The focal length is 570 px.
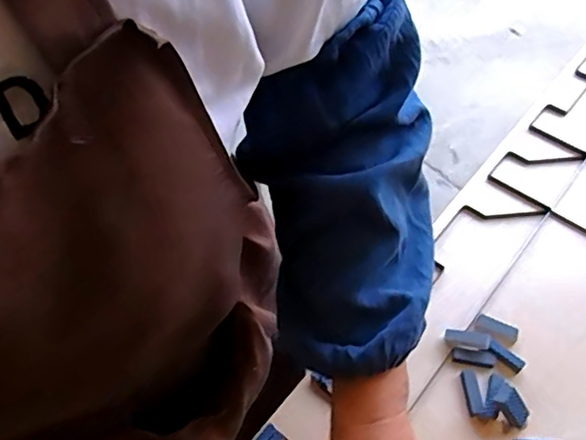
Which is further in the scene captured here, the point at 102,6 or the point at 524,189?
the point at 524,189

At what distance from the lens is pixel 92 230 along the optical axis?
0.211 m

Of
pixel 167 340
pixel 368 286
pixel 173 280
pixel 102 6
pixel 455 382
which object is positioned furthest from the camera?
pixel 455 382

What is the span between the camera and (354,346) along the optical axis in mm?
352

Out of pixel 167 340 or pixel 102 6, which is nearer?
pixel 102 6

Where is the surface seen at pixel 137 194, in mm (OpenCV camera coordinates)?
(-58, -9, 217)

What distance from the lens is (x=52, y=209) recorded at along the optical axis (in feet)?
0.646

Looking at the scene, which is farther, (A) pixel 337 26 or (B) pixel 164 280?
(A) pixel 337 26

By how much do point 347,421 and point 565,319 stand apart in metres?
0.278

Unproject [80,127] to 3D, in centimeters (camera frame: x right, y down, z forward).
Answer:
(-6.9, -3.0, 19.0)

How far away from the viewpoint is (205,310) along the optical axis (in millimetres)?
300

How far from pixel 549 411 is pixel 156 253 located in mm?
386

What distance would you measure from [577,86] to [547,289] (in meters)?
0.321

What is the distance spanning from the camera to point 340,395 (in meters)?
0.371

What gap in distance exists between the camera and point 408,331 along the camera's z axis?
13.82 inches

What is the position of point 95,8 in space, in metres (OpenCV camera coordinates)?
(-0.060, -0.064, 0.177)

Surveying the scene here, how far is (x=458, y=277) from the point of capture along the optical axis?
0.593m

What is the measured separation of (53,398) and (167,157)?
0.401 ft

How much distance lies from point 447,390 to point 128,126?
0.392m

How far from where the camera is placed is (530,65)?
80.33 inches

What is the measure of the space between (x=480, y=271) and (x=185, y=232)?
41.6 cm

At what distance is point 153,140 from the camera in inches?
8.35

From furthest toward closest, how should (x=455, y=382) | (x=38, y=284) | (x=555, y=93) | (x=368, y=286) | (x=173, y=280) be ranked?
(x=555, y=93) → (x=455, y=382) → (x=368, y=286) → (x=173, y=280) → (x=38, y=284)
